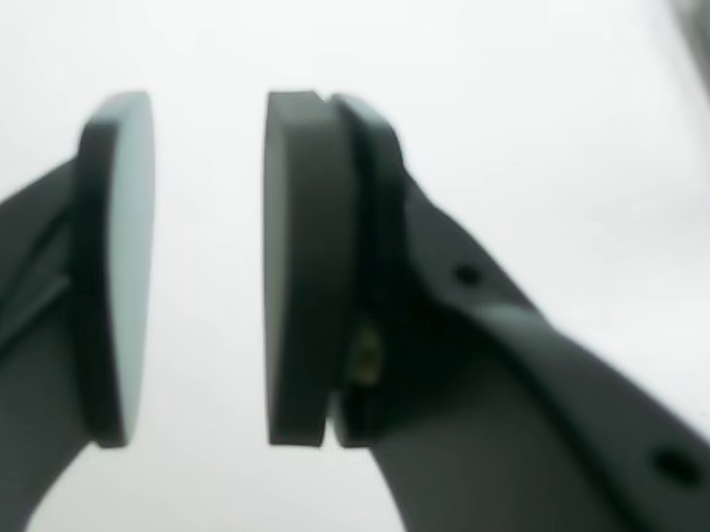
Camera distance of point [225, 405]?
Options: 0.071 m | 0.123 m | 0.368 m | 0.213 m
0.213 m
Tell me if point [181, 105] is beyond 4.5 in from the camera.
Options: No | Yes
Yes
